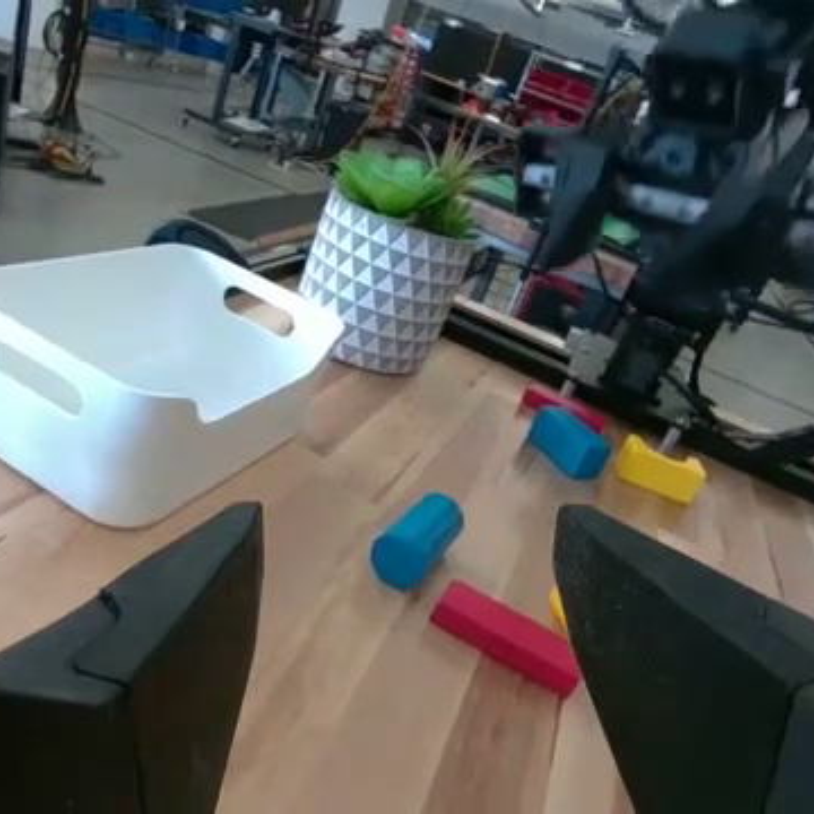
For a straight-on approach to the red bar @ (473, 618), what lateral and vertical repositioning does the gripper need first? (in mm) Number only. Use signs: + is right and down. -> [+47, +163]
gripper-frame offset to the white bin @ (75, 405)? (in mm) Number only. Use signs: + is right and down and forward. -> [-143, +58, +227]
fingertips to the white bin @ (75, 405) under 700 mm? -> Yes
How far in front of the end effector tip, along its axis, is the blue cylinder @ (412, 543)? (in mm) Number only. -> 236
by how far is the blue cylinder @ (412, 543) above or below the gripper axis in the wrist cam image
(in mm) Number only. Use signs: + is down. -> +136
